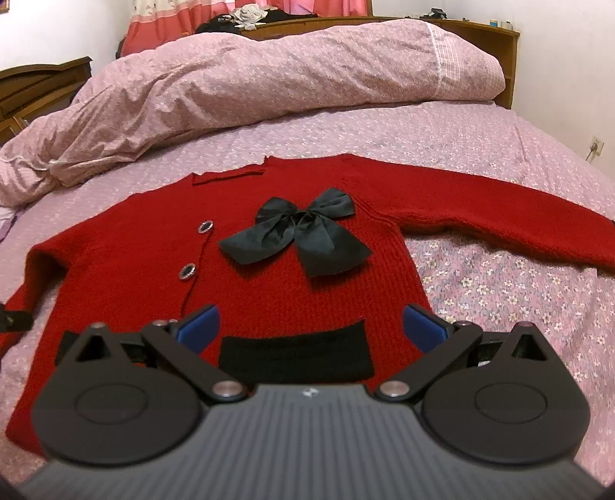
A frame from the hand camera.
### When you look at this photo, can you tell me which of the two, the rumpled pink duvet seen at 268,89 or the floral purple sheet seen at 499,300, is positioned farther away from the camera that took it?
the rumpled pink duvet

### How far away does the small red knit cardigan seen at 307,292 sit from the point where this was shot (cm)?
around 25.0 centimetres

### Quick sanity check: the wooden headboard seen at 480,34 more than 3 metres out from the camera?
no

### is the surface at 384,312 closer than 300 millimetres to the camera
yes

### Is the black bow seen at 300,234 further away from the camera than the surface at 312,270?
yes

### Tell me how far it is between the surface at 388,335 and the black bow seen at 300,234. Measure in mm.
around 142 millimetres

